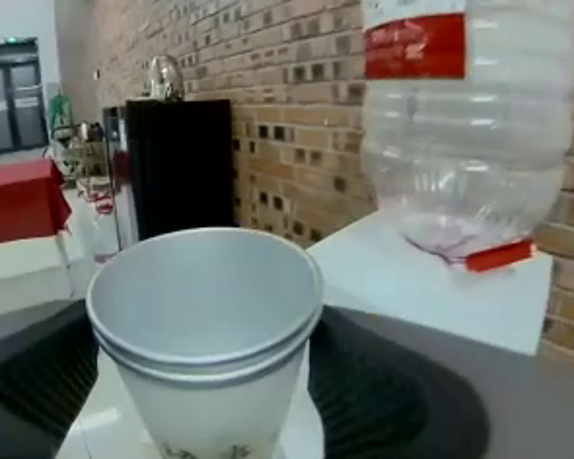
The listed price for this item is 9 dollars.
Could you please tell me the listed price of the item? 9 dollars
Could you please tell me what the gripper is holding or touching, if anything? Stacked white cups
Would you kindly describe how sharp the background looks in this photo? The background looks somewhat soft and blurry, with little fine detail.
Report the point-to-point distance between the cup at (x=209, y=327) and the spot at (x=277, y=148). ~87.4cm.
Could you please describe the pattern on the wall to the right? The wall has a brick pattern in tan and brown tones, with some scattered darker bricks.
